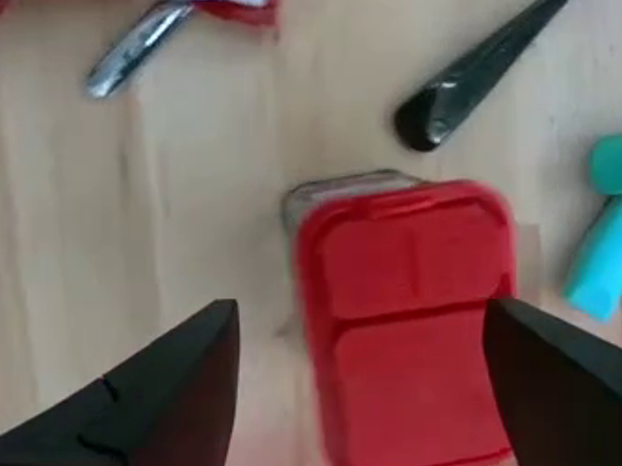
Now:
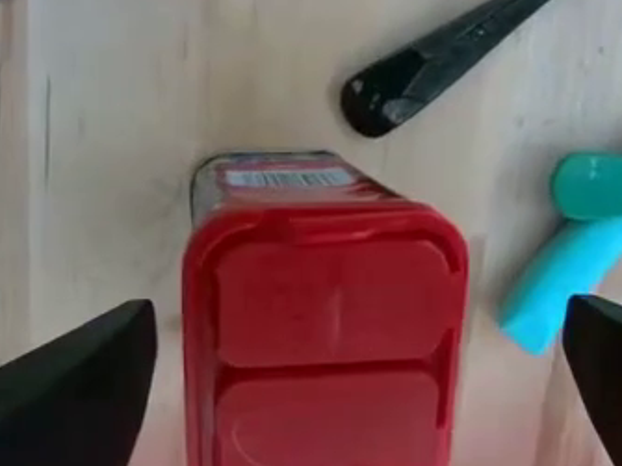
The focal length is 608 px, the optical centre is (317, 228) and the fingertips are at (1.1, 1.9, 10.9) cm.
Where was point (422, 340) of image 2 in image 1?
[484, 283]
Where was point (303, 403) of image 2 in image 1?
[399, 344]
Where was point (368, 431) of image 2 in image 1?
[453, 362]
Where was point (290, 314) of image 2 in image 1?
[379, 273]
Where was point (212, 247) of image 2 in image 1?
[315, 229]
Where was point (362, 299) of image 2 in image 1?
[433, 255]
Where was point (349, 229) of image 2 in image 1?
[417, 201]
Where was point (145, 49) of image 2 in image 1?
[233, 109]
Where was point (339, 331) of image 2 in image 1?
[419, 283]
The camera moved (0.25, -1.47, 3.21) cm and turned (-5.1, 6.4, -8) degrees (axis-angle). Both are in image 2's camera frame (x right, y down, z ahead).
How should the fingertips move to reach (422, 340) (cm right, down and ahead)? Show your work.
Same point in image 1: (484, 283)
Lens distortion: small
With the camera's turn undone = (484, 283) rotated by (5.1, -6.4, 8) degrees = (407, 246)
Parallax in y = 246 − 340 = -94 px
Pixels from centre = 246 − 228 = 18 px
Depth = (focal length × move down − pixels from centre × move ahead) / parallax = (608 × (-1.47) − 18 × 3.21) / (-94) = (-893.76 − 57.78) / (-94) = -951.54 / (-94) = 10.1 cm
Right of the camera = (x − centre x) × depth / focal length = (422 − 317) × 10.1 / 608 = 1.7 cm
Down from the camera = (y − centre y) × depth / focal length = (340 − 228) × 10.1 / 608 = 1.9 cm
From the fingertips = (right, down, depth) − fingertips = (1.7, 1.9, 10.1) − (1.1, 1.9, 10.9) = (0.6, 0.0, -0.8) cm
Is that point where the fingertips would close? yes
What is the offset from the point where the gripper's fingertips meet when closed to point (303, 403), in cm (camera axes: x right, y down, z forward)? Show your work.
Same point in image 1: (399, 344)
Lens distortion: small
With the camera's turn undone = (399, 344) rotated by (5.1, -6.4, 8) degrees = (317, 294)
Parallax in y = 294 − 403 = -109 px
Pixels from centre = 294 − 228 = 66 px
Depth = (focal length × move down − pixels from centre × move ahead) / parallax = (608 × (-1.47) − 66 × 3.21) / (-109) = (-893.76 − 211.86) / (-109) = -1105.62 / (-109) = 10.1 cm
Right of the camera = (x − centre x) × depth / focal length = (303 − 317) × 10.1 / 608 = -0.2 cm
Down from the camera = (y − centre y) × depth / focal length = (403 − 228) × 10.1 / 608 = 2.9 cm
From the fingertips = (right, down, depth) − fingertips = (-0.2, 2.9, 10.1) − (1.1, 1.9, 10.9) = (-1.3, 1.0, -0.8) cm
Is that point where the fingertips would close? yes
